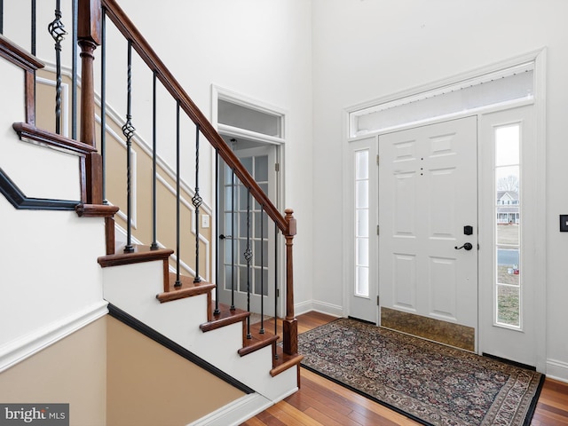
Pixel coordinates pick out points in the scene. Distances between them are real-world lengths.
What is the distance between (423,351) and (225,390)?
1.84 meters

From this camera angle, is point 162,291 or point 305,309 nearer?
point 162,291

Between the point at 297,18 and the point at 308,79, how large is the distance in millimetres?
711

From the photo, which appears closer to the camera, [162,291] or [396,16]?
[162,291]

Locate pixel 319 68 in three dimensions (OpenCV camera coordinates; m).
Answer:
(0.44, -1.79, 3.95)

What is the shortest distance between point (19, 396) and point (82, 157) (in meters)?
0.75

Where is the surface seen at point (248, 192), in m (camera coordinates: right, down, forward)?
(-0.23, -0.13, 2.05)

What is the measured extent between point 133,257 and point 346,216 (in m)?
2.69

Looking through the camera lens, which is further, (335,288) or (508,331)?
(335,288)

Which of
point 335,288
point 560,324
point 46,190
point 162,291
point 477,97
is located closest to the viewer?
point 46,190

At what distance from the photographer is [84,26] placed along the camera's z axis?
1.17 meters

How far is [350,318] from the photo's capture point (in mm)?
3627

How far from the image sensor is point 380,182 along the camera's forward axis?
11.1 feet

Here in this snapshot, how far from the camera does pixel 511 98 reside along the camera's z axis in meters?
2.63

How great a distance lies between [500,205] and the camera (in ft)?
8.67

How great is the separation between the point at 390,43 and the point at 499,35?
3.26ft

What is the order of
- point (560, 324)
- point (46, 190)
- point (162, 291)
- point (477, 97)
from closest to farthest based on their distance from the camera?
point (46, 190) → point (162, 291) → point (560, 324) → point (477, 97)

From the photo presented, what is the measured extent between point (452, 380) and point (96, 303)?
2.39 meters

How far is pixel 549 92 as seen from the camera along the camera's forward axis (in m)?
2.40

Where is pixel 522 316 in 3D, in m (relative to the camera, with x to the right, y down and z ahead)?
(1.89, 0.82, 2.52)

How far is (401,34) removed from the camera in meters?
3.21

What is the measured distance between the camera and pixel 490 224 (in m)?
2.68

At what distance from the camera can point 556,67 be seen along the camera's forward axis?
239cm
